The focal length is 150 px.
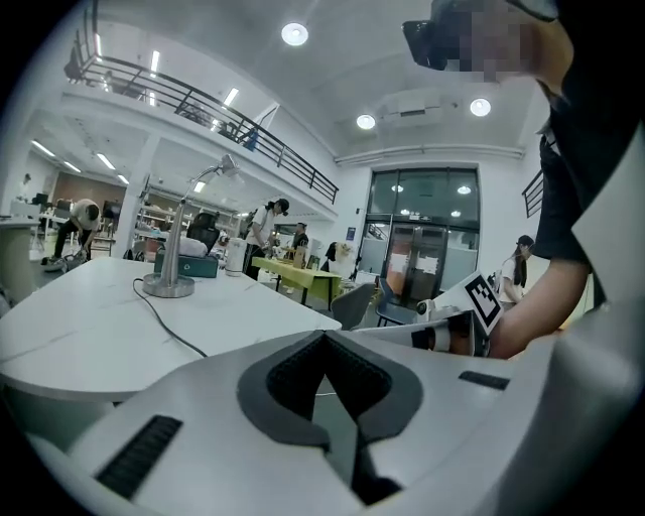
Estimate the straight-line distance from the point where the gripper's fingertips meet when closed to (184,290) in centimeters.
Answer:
43.0

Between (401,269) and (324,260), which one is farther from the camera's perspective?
(324,260)

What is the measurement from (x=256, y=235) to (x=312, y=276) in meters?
1.09

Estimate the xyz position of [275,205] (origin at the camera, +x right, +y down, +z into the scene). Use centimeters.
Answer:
(-68.3, -74.9, 207.9)

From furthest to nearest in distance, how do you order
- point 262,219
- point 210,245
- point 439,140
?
point 439,140 → point 262,219 → point 210,245

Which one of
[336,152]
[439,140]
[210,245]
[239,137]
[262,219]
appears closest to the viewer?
[210,245]

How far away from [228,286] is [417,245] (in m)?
4.62

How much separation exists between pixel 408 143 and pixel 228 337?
589.0 centimetres

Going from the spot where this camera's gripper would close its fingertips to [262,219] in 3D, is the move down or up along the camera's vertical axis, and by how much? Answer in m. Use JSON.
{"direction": "up", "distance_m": 0.578}

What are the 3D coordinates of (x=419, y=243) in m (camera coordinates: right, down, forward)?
(2.756, -0.384, 3.901)

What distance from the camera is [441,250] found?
3.53 m

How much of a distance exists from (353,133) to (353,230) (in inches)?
133.62

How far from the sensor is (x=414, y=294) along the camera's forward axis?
3.83m

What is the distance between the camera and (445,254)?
3.47 m

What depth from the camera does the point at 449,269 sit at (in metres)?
3.38

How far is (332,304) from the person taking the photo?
3.067 feet

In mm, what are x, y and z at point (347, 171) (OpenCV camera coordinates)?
(915, -3222, 5276)

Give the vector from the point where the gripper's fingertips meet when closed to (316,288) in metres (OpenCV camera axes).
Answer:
(-0.088, 0.369, 1.869)

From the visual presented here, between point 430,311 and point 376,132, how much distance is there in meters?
5.46

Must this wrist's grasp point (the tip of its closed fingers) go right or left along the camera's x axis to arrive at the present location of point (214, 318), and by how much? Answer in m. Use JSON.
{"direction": "left", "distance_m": 0.239}

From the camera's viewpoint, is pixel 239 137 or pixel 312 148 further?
pixel 312 148

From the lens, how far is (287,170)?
12.301ft

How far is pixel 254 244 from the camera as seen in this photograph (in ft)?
6.86

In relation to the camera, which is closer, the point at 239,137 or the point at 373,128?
the point at 239,137

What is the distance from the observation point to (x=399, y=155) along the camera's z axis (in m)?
4.08

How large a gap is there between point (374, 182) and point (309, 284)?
494.3 centimetres

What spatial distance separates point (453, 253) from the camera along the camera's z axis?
132.81 inches
